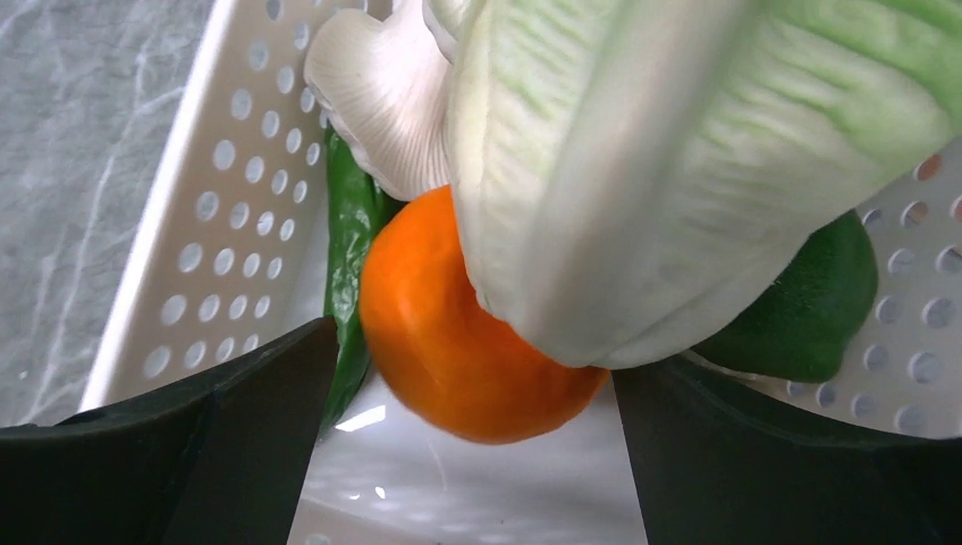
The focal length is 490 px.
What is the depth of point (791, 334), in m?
0.14
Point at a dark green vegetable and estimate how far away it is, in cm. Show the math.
Location: (786, 337)
Edge pixels: (752, 373), (874, 256)
Apparent size = √((874 − 752)² + (373 − 256)²) = 169 px
True size ≈ 4.8 cm
Distance = focal length × true size / apparent size = 490 × 4.8 / 169 = 13.9 cm
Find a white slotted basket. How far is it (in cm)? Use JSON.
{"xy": [221, 286], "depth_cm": 14.7}
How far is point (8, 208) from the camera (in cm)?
20.9
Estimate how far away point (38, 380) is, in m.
0.20
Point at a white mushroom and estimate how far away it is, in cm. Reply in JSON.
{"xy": [376, 67], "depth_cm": 15.5}
